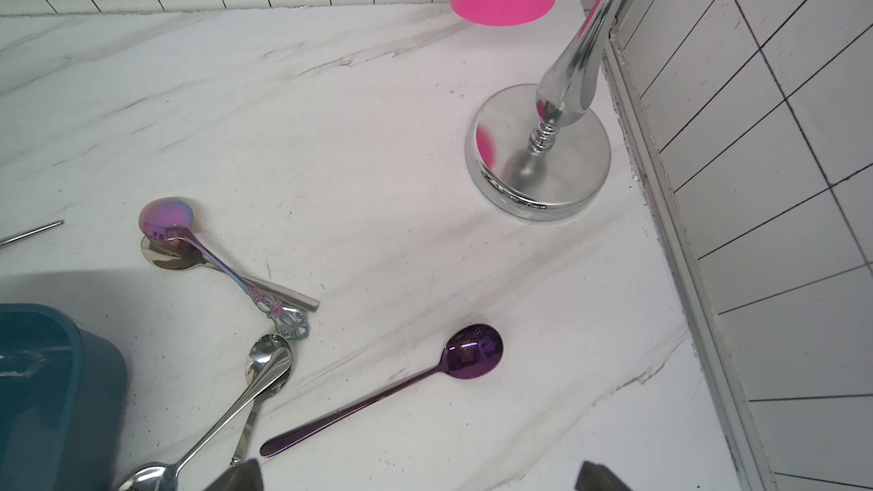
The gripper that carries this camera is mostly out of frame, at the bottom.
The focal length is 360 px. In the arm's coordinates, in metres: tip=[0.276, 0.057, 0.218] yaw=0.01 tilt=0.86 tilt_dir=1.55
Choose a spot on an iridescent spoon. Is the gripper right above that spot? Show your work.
Iridescent spoon: pixel (165, 217)
Spot straight below the gripper: (409, 456)
Error right in the image: about -0.229 m
Error up in the image: about 0.186 m
Image right, in the arm's axes = (cos(yaw), sin(yaw)) = (cos(0.01), sin(0.01)) = (1.000, 0.010)
Image up, in the arm's axes = (-sin(yaw), cos(yaw)) = (-0.010, 1.000)
Move = error right * image right + error up * image up = -0.229 * (1.000, 0.010) + 0.186 * (-0.010, 1.000) = (-0.231, 0.184) m
Goal = tip + move = (0.276, 0.057) + (-0.231, 0.184) = (0.045, 0.241) m
Length of the move = sqrt((-0.231)^2 + 0.184^2) = 0.295 m
Lined up (within 0.02 m)? 0.295 >= 0.02, so no
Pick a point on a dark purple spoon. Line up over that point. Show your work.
Dark purple spoon: pixel (473, 350)
Spot straight below the gripper: (409, 456)
Error right in the image: about 0.051 m
Error up in the image: about 0.074 m
Image right, in the arm's axes = (cos(yaw), sin(yaw)) = (cos(0.01), sin(0.01)) = (1.000, 0.010)
Image up, in the arm's axes = (-sin(yaw), cos(yaw)) = (-0.010, 1.000)
Move = error right * image right + error up * image up = 0.051 * (1.000, 0.010) + 0.074 * (-0.010, 1.000) = (0.050, 0.075) m
Goal = tip + move = (0.276, 0.057) + (0.050, 0.075) = (0.326, 0.132) m
Length of the move = sqrt(0.050^2 + 0.075^2) = 0.090 m
Lined up to begin with (within 0.02 m)? 0.090 >= 0.02, so no
